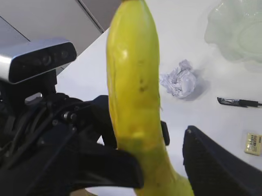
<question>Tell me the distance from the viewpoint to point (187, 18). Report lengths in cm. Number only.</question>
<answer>56.9</answer>
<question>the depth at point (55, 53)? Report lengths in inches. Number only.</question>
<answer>7.0</answer>
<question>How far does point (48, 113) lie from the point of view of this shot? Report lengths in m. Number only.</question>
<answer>0.172</answer>
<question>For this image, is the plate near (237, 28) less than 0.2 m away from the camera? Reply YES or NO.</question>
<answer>NO</answer>
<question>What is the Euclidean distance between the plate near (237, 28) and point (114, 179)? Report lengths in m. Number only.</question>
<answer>0.469</answer>
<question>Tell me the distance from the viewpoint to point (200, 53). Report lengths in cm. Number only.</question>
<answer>48.4</answer>
